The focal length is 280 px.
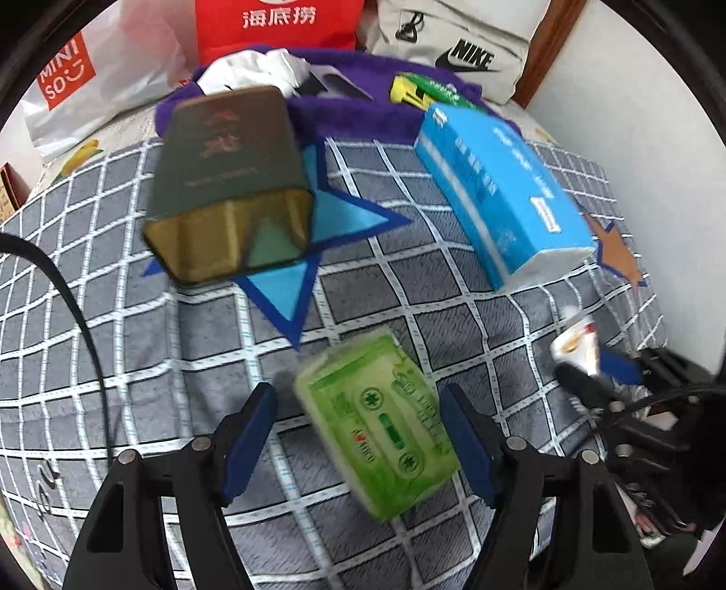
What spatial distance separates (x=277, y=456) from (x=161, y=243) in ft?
0.370

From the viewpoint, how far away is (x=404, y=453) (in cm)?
10.7

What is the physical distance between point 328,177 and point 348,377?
5.85 inches

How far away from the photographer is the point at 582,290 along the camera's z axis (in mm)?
198

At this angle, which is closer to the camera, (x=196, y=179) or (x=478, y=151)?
(x=196, y=179)

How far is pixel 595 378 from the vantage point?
0.125m

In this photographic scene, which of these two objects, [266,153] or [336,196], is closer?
[266,153]

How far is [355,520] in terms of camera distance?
11.0 cm

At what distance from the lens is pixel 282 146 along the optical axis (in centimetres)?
11.1

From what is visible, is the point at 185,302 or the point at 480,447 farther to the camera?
the point at 185,302

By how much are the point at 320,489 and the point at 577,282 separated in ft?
0.870

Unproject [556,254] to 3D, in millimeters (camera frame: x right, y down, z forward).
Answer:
(122, -38, 137)

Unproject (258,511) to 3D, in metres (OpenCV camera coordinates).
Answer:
(-0.046, 0.090, 0.099)

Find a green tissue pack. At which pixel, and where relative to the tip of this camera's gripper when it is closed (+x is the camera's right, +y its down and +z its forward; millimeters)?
(378, 427), offset (9, 12, -21)

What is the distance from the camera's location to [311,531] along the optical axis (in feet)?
0.334

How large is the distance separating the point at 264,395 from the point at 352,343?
44 mm

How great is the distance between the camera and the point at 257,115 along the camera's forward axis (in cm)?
11.9

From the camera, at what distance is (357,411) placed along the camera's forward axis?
110 millimetres
